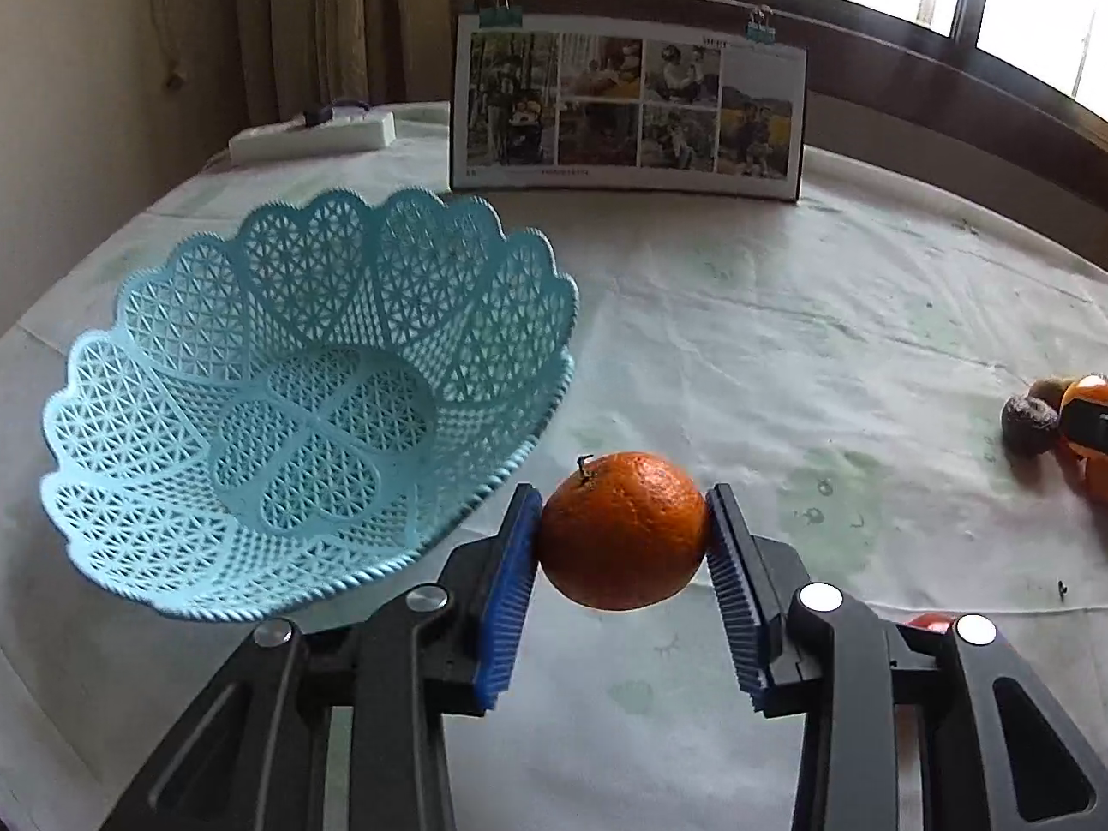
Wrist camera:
(1) If a second camera were placed far out along the first camera's view direction, facing back at it, which object would it see as closer, the orange at column 622, row 531 or the white power strip at column 356, row 128?
Solution: The white power strip.
(2) To move the view from the orange at column 622, row 531 over to the white power strip at column 356, row 128, should the camera pan right or left?
Solution: Left.
(3) Suppose the image is rotated 180 degrees. Which of the orange at column 622, row 531 or the white power strip at column 356, row 128 would end up nearer the bottom edge?
Solution: The white power strip.
(4) Which half of the photo, right or left, would you crop off to get rid of the part of the light blue lattice basket at column 293, row 407?
Solution: Left.
(5) As a shutter curtain closes across the frame starting from the left, which is hidden last, the white power strip at column 356, row 128 or the orange at column 622, row 531?
Solution: The orange.
